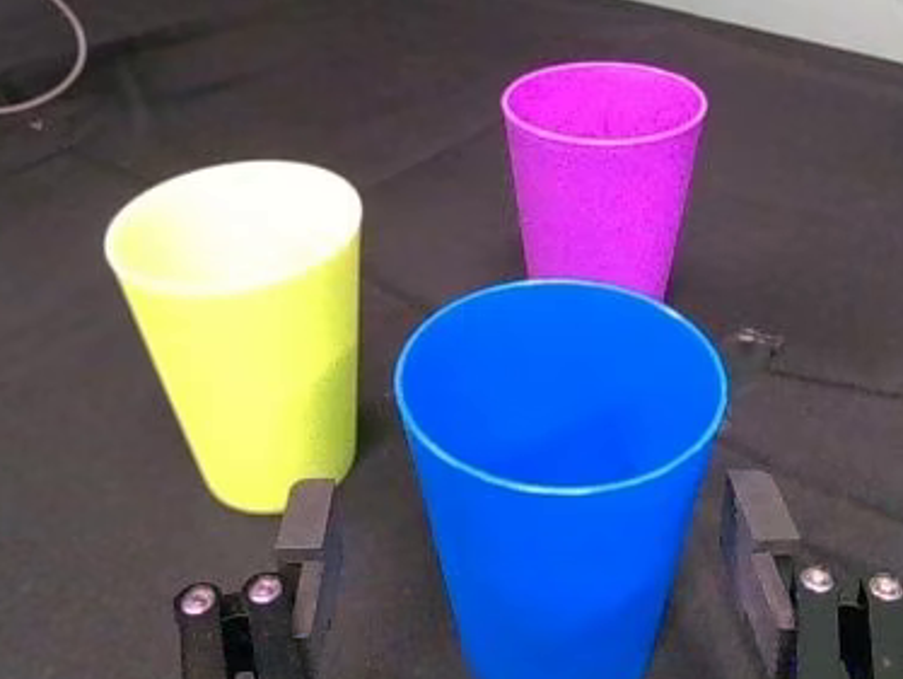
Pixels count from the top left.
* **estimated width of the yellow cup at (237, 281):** 5.2 cm
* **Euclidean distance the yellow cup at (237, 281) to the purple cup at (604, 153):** 11.1 cm
